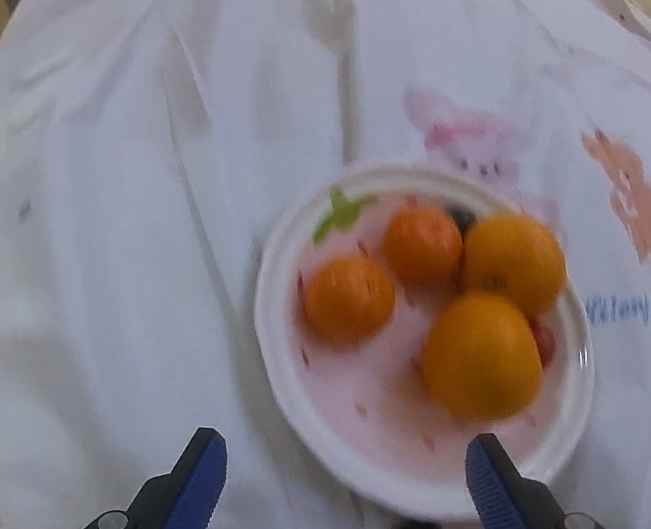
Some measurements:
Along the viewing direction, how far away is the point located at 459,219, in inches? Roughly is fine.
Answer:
10 inches
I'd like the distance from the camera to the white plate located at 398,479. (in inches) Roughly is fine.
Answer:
7 inches
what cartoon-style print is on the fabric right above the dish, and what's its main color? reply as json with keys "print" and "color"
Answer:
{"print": "cartoon animal", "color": "pink"}
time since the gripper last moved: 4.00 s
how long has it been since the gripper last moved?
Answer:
4.00 s
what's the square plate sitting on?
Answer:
the plate is round, and it's on a white cloth
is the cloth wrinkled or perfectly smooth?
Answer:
wrinkled
